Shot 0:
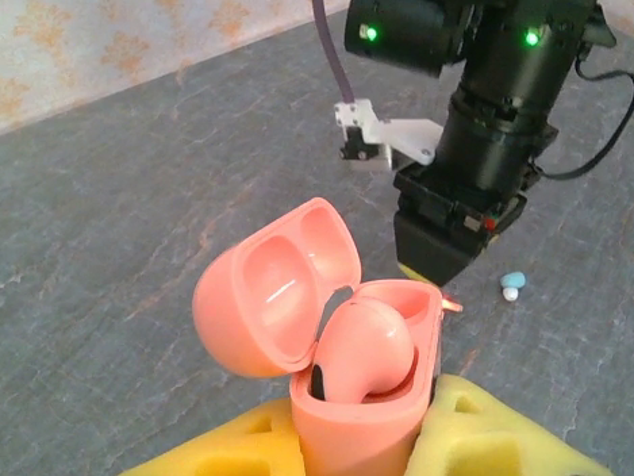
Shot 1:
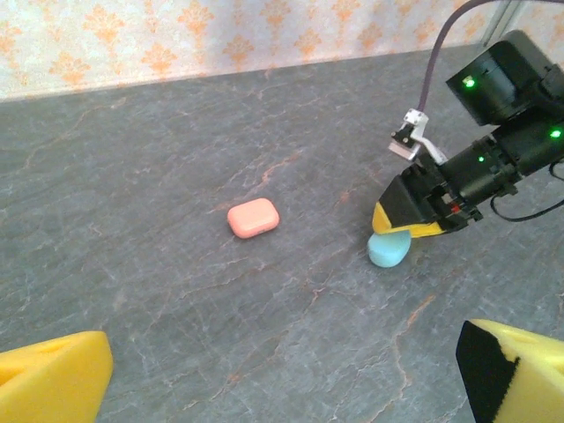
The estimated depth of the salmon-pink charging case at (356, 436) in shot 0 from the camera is 7 cm.
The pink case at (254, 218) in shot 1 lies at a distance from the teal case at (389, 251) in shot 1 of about 16 cm.
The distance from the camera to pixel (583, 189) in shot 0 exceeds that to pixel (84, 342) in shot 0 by 8 cm.
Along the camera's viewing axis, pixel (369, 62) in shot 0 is 68 cm out.
